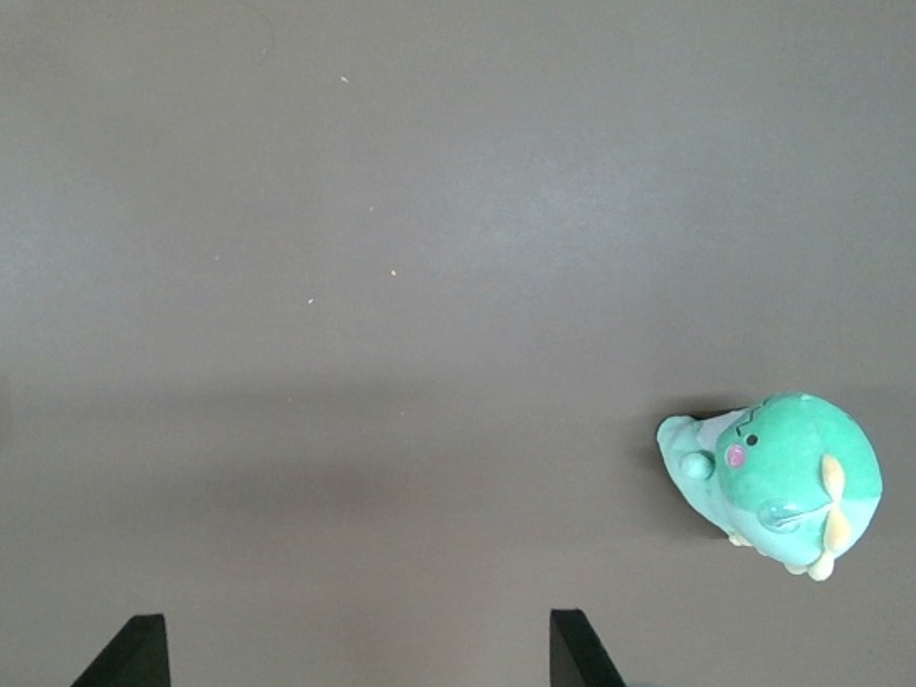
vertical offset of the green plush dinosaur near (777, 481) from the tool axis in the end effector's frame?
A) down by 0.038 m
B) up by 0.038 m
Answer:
A
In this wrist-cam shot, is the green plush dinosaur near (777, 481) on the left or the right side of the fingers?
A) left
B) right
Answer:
B
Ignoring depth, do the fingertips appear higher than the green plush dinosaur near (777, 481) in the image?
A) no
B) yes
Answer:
A
